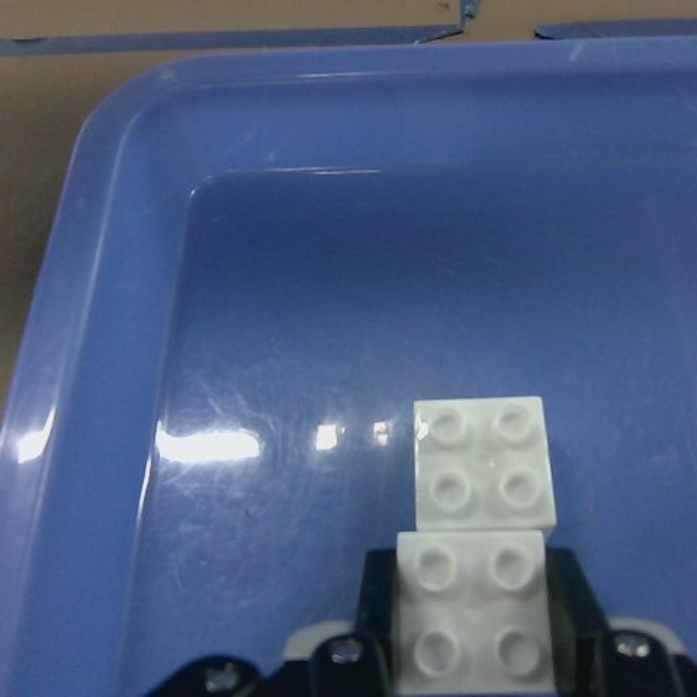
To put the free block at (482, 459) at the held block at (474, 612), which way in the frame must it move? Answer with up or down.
Down.
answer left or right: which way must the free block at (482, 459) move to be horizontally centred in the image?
Left.
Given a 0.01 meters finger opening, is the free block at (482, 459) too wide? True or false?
True.
